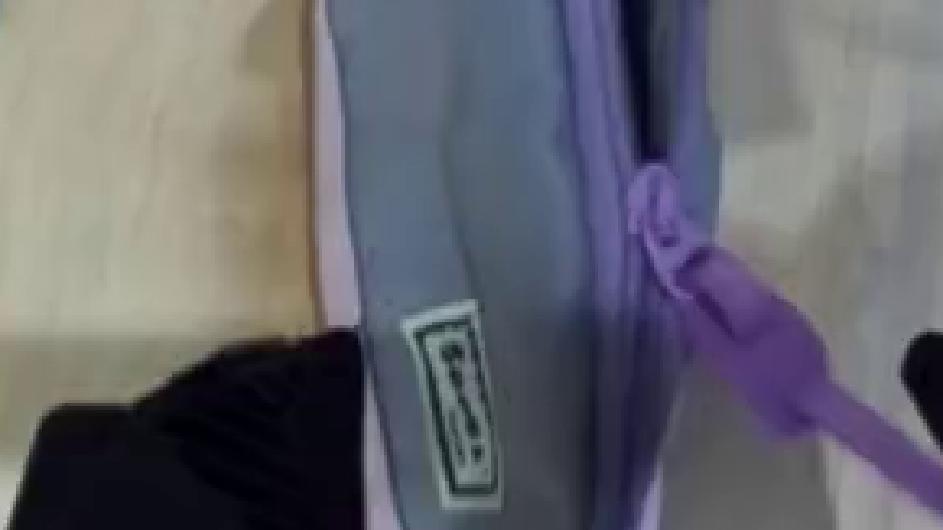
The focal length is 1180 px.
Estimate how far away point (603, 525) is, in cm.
20.3
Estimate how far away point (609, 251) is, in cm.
19.7
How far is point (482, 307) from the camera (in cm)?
21.8
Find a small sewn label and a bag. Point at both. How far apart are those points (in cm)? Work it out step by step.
Small sewn label: pixel (440, 330), depth ≈ 22.3 cm
Bag: pixel (528, 278), depth ≈ 21.1 cm
Difference in the image plane ≈ 1.8 cm
Depth difference = 22.3 − 21.1 = 1.2 cm
Distance = √(difference in the image plane² + depth difference²) = √(1.8² + 1.2²) = 2.2 cm
